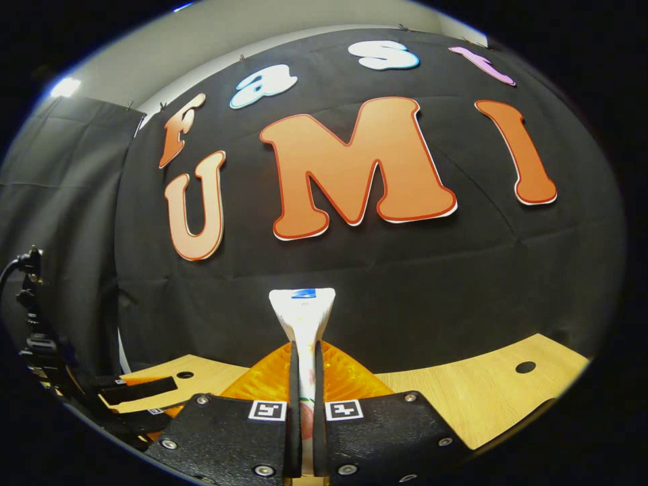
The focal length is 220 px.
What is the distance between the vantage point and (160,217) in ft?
1.90

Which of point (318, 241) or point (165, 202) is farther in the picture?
point (165, 202)

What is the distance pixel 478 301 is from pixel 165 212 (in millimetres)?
907

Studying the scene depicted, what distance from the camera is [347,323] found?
40.9 centimetres

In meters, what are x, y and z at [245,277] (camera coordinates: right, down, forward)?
(-0.180, 0.089, 0.469)

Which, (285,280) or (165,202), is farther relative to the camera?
(165,202)

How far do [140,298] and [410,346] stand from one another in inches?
33.40

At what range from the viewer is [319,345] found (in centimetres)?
11.9

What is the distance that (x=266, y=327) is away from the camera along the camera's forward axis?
45.8 centimetres

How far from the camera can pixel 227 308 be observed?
1.606 ft

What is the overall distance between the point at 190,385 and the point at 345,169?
0.68 metres

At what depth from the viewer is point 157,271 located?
571 millimetres

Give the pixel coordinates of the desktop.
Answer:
(497, 398)

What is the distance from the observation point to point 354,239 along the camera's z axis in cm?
39.5

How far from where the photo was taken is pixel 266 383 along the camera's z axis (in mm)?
78

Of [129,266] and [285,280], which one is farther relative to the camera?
[129,266]

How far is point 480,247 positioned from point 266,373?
0.41 meters

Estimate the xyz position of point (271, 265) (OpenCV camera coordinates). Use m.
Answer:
(-0.111, 0.055, 0.448)

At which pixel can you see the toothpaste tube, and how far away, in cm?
(302,314), 14.5 cm
